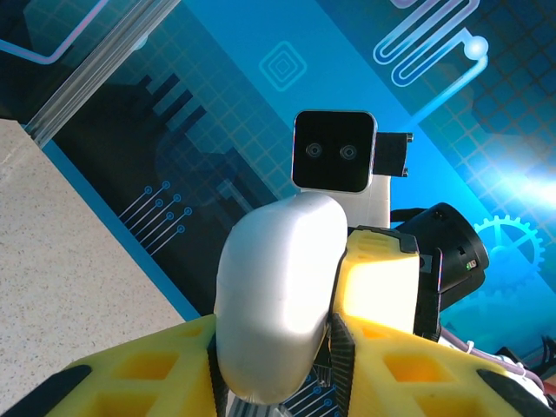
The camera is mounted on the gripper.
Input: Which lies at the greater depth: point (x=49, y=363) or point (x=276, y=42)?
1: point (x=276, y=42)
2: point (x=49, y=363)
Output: 1
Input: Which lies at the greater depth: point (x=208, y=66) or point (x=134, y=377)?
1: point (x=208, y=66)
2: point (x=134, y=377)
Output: 1
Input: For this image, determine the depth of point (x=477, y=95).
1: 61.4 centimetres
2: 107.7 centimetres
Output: 1
